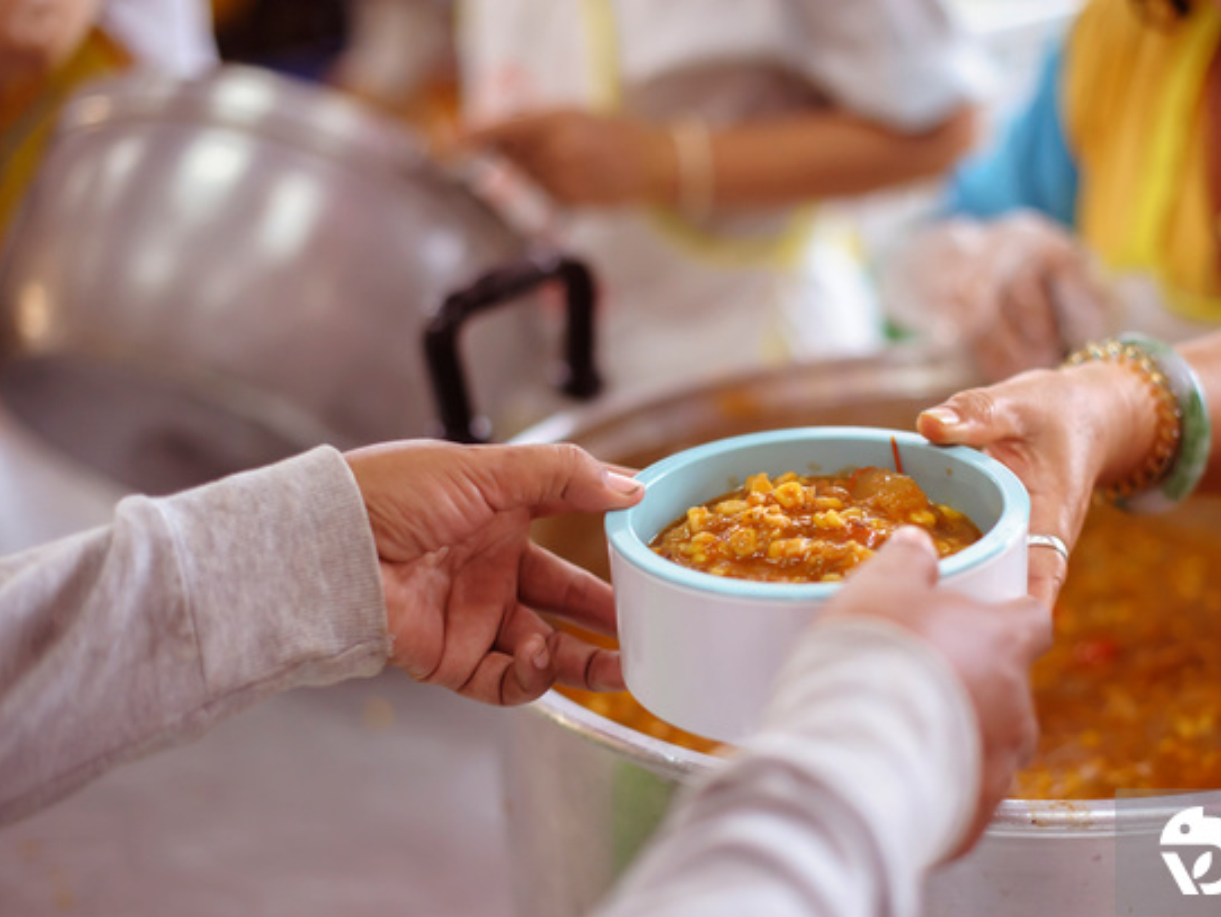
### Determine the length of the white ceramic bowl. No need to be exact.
145 millimetres

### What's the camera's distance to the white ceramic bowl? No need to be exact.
559 millimetres

